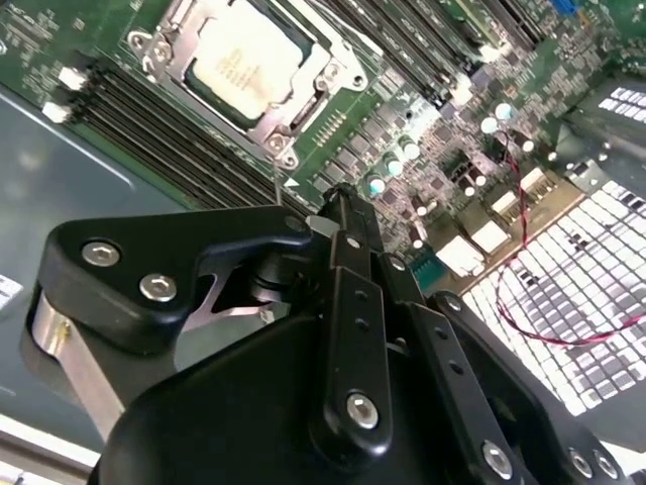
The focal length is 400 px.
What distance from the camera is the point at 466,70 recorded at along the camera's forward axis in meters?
0.189

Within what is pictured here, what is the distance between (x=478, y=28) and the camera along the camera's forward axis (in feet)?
0.621

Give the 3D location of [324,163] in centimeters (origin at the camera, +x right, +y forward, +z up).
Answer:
(0.2, 22.5, 4.3)

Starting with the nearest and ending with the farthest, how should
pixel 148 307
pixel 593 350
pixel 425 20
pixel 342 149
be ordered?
pixel 148 307 < pixel 593 350 < pixel 425 20 < pixel 342 149

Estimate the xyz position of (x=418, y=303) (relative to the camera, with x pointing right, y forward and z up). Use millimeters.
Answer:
(27, 111, -18)

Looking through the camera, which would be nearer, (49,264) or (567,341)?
(49,264)

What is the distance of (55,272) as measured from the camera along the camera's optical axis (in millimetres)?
70

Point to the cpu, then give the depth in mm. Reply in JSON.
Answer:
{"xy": [247, 62], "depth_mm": 191}

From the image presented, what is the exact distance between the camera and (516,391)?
0.316 ft

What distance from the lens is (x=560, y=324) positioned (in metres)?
0.168

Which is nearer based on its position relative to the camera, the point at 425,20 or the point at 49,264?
the point at 49,264

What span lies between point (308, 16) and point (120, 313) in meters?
0.169

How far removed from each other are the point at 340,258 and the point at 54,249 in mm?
66

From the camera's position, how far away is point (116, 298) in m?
0.068

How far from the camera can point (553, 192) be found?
0.698ft

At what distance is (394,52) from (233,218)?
0.138 meters

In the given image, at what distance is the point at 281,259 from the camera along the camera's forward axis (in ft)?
0.358

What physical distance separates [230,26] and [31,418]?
17.0 centimetres
